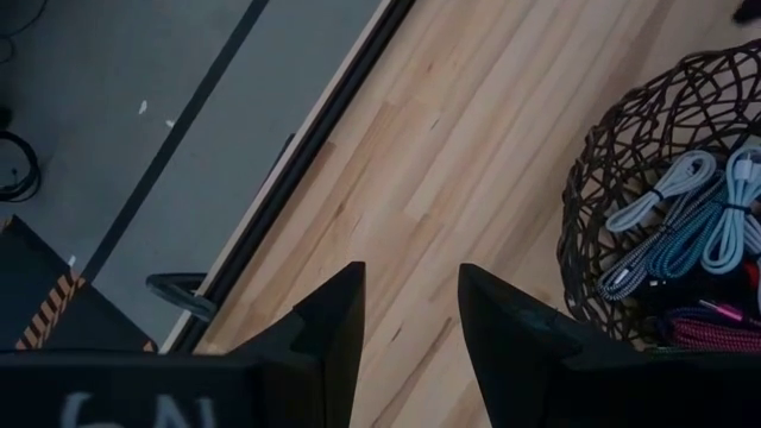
Prompt: To center the basket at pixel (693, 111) on the gripper's axis, what sideways and vertical motion is required? A rough figure will do. Reply in plain English.
Response: Relative to where the gripper currently aims, the basket lies 308 millimetres to the right and 25 millimetres up.

Prompt: What is the depth gap between the gripper fingertips and the basket, along the approach direction only? A rough figure will do. Reply in plain English.
Response: The approach depth from the fingertips to the basket is about 310 millimetres.

